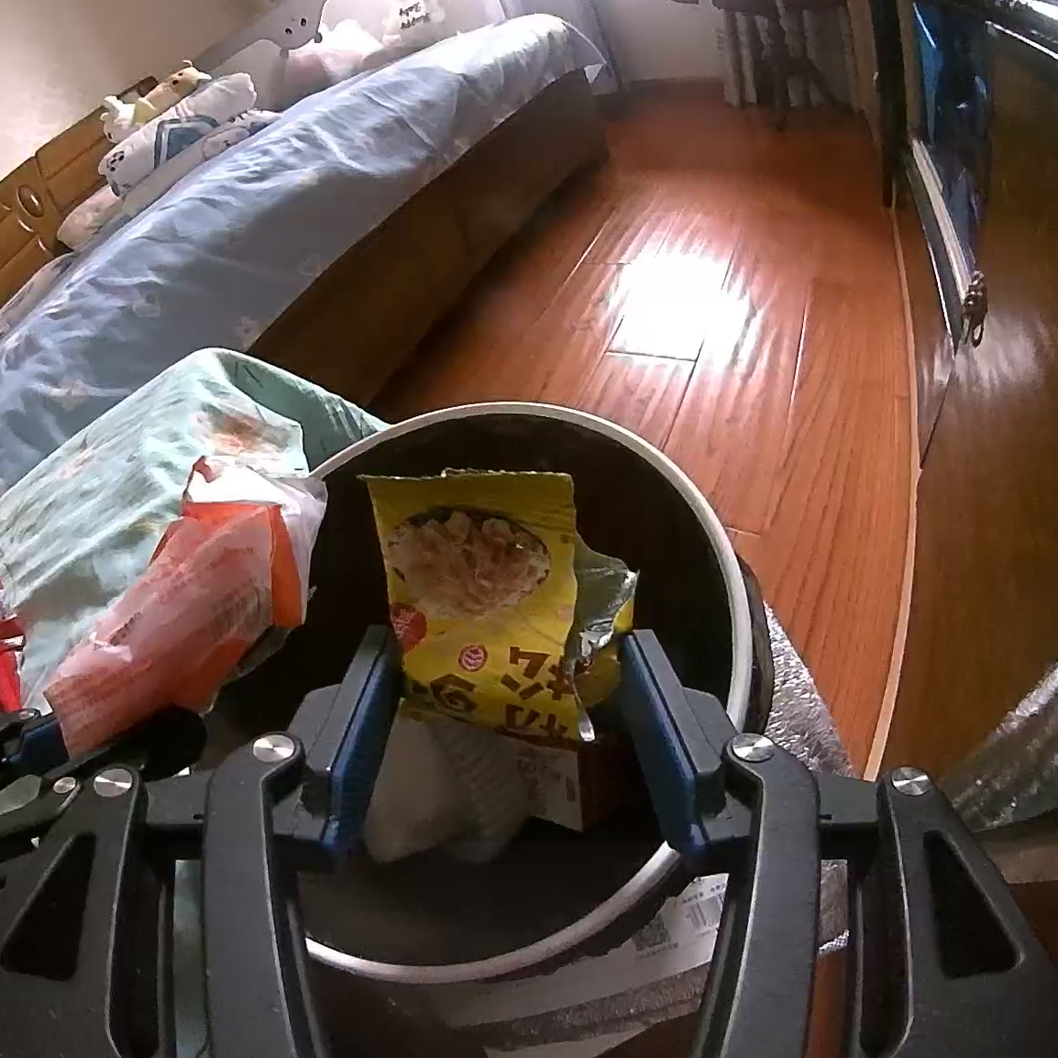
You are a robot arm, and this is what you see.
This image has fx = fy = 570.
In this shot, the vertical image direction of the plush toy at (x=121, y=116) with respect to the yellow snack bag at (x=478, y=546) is up.
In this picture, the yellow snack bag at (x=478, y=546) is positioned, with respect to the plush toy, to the right.
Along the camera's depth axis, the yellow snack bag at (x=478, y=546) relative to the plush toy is closer.
